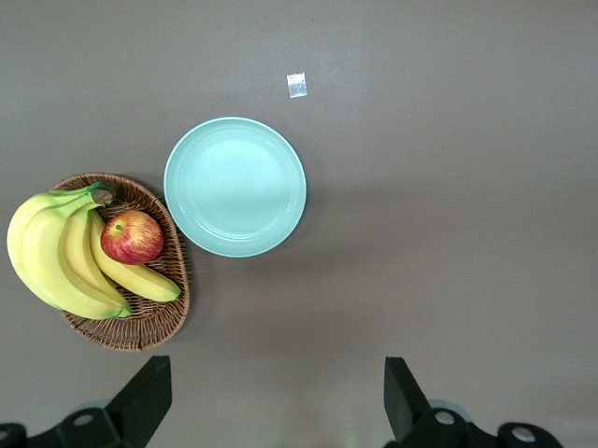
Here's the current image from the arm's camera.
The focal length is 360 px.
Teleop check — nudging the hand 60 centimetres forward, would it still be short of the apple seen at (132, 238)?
No
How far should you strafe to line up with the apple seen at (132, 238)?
Left: 216 millimetres
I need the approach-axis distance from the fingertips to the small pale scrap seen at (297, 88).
348 millimetres
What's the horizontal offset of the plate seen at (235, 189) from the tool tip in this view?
Left: 86 millimetres
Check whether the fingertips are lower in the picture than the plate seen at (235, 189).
Yes
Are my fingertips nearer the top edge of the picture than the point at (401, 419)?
Yes
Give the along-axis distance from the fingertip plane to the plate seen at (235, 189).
369 millimetres
